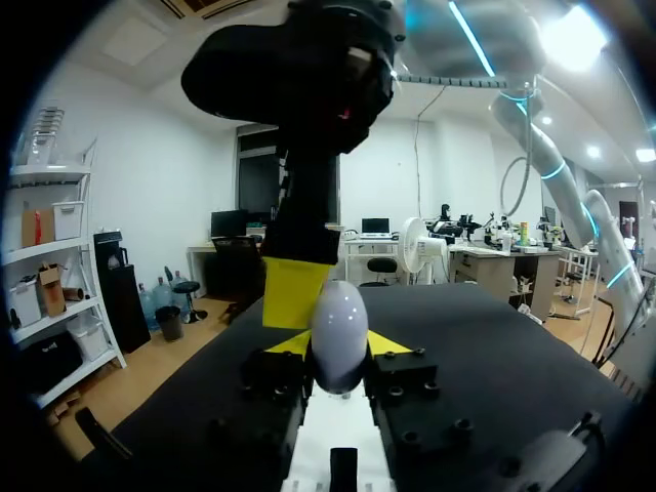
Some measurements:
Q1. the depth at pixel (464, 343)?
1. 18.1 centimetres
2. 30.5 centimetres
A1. 2.

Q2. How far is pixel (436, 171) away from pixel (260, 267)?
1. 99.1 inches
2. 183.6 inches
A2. 1.

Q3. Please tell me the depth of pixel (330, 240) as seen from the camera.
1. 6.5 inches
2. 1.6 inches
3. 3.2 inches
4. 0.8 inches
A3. 3.

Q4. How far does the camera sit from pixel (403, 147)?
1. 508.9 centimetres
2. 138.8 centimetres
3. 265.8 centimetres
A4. 3.

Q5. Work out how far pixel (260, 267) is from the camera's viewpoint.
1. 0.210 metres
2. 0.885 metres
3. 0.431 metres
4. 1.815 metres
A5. 4.

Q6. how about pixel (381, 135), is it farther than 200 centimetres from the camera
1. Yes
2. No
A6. 1.

